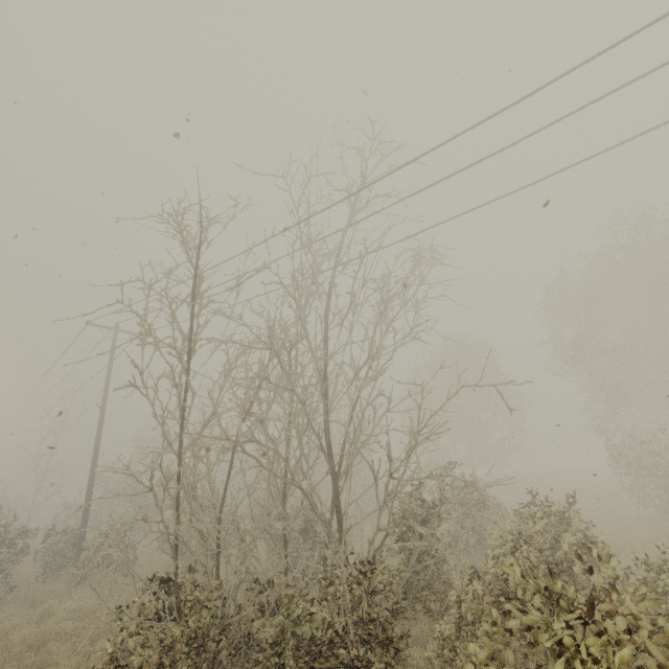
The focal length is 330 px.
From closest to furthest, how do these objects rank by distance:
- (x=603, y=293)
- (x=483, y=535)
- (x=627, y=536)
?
(x=483, y=535) < (x=627, y=536) < (x=603, y=293)

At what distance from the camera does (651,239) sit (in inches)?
846

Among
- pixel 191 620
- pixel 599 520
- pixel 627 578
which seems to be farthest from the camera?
pixel 599 520

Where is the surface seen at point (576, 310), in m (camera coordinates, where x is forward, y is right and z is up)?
(24.41, 17.66, 1.72)

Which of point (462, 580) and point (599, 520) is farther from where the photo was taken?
point (599, 520)

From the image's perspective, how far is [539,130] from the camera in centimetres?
740

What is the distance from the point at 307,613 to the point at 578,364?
72.0ft

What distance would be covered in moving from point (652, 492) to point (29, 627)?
24367mm

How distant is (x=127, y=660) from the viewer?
5.76m

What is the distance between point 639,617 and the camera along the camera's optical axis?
116 inches

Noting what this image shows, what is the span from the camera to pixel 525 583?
6133 millimetres

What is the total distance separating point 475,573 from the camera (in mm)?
6672

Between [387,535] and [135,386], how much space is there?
5.40 m

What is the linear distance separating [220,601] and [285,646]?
57.8 inches

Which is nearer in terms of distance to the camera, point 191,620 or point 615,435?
point 191,620

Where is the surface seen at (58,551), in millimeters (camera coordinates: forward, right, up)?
(15352, -12689, -9955)

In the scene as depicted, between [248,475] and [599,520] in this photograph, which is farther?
[248,475]

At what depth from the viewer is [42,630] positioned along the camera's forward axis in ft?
31.8

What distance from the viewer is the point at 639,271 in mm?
21844

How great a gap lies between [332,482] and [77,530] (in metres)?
16.6

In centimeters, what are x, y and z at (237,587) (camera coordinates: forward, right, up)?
(703, -203, -533)

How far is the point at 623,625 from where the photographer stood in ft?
9.20

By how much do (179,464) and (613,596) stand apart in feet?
21.5
